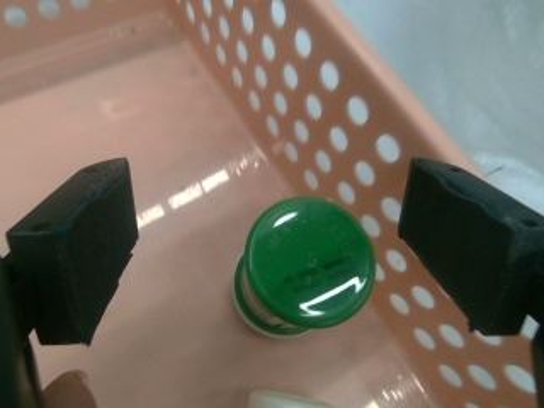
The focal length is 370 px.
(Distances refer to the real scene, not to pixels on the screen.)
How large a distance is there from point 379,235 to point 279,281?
48mm

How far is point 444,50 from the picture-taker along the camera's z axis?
0.226 m

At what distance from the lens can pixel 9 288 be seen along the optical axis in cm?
6.5

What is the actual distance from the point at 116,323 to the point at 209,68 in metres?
0.130

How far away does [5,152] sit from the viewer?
6.28 inches

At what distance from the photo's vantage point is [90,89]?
0.584 ft

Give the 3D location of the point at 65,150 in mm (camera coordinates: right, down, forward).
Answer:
(-96, -25, 165)

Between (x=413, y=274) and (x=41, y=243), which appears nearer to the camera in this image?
(x=41, y=243)

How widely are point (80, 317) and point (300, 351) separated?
10.0cm

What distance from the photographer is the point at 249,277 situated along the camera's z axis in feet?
0.348

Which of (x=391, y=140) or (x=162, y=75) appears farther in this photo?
(x=162, y=75)

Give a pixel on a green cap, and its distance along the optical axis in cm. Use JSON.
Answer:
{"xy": [306, 260], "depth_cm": 10.9}

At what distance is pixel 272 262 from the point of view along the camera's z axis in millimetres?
107

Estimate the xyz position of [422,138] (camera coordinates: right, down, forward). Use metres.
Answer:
(0.040, -0.017, 0.101)

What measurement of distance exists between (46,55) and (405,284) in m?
0.197

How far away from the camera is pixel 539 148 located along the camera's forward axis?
0.213 meters

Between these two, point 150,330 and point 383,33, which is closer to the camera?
point 150,330

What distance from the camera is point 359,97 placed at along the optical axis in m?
0.113
